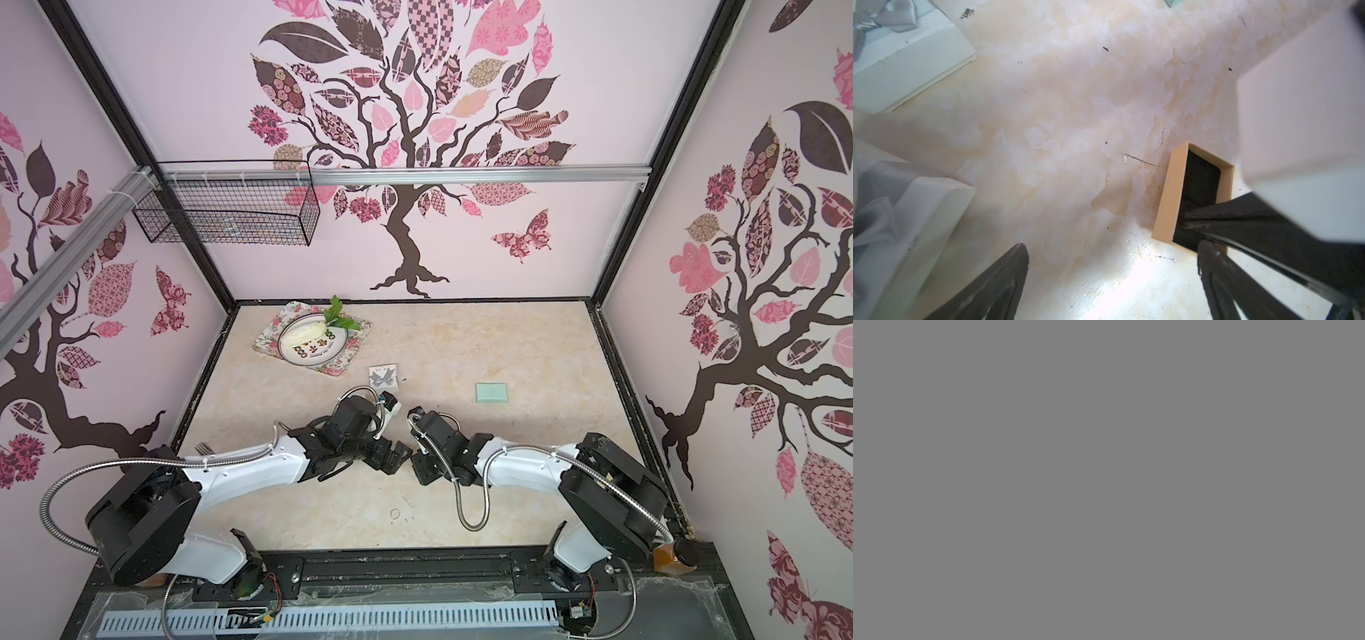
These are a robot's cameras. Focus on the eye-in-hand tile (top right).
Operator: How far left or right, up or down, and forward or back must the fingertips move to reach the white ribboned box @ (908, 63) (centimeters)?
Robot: Left 12.7 centimetres; up 8.4 centimetres; forward 6.1 centimetres
